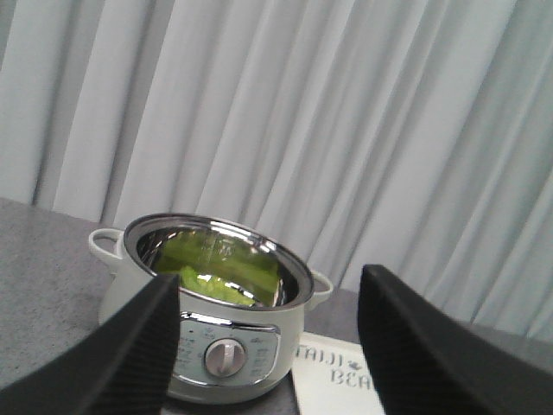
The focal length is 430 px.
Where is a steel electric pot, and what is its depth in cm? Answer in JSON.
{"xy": [246, 294], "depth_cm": 60.6}
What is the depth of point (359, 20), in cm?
76.6
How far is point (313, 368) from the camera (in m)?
0.584
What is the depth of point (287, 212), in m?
0.853
